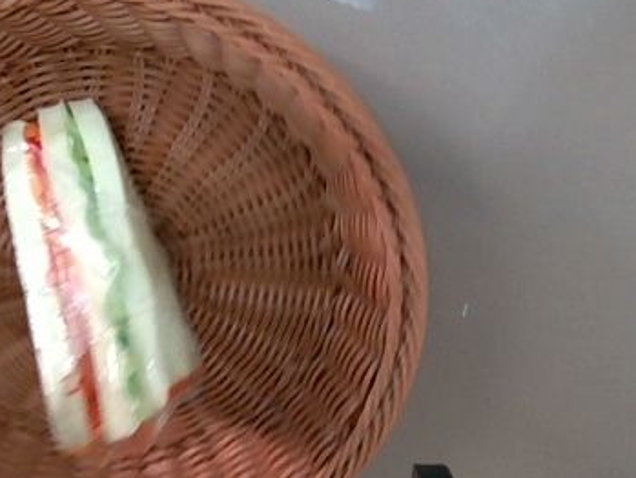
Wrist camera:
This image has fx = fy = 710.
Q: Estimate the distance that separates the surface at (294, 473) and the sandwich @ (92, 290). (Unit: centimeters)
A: Approximately 15.0 centimetres.
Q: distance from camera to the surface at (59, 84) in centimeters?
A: It's roughly 32.7 centimetres from the lens.
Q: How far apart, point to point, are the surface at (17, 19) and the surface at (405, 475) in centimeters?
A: About 31.6 centimetres.
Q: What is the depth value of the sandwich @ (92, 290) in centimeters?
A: Roughly 27.4 centimetres.
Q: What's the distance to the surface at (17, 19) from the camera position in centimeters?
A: Its depth is about 28.7 centimetres.
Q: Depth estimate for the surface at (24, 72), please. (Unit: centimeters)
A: It's roughly 32.6 centimetres from the lens.
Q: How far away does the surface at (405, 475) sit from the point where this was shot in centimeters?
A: I'd estimate 41.5 centimetres.
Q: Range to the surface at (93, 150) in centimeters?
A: Around 30.1 centimetres.
